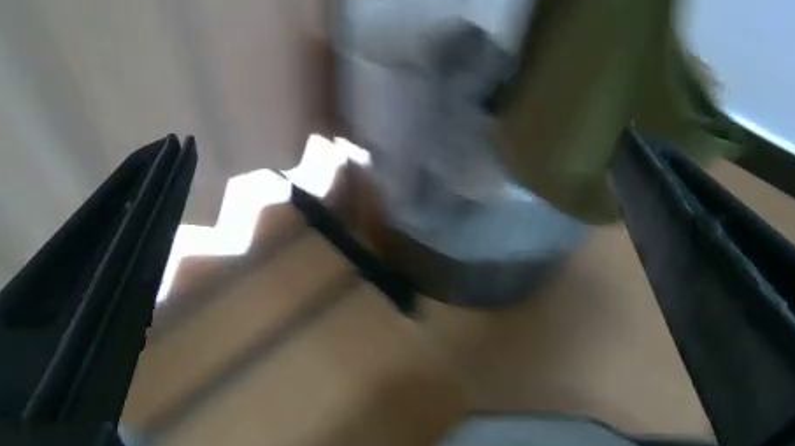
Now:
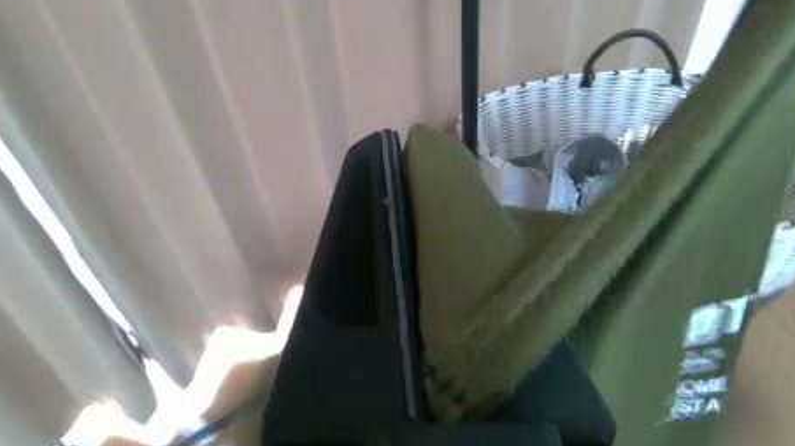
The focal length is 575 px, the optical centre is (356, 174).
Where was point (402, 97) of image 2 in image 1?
[260, 4]
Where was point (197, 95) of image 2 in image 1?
out of view
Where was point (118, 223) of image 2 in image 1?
out of view
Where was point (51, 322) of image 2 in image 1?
out of view
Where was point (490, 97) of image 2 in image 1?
[355, 2]
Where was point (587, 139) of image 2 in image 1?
[455, 31]
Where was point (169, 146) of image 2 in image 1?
out of view
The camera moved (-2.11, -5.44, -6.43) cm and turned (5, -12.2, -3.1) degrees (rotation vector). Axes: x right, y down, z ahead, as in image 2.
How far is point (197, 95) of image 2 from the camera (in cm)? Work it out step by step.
Same point in image 1: out of view, so can't triangulate
Estimated depth: about 76.7 cm
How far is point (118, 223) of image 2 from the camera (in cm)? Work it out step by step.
Same point in image 1: out of view, so can't triangulate
Estimated depth: about 81.1 cm
